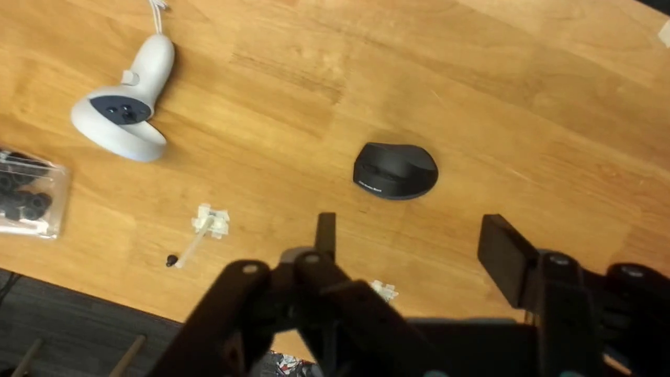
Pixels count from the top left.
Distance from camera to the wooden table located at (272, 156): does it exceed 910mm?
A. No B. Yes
A
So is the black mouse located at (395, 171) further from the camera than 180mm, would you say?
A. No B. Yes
B
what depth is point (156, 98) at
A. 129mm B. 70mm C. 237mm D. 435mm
D
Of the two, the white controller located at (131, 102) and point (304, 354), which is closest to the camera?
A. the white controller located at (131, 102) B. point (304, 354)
A
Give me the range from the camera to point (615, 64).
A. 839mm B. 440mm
B
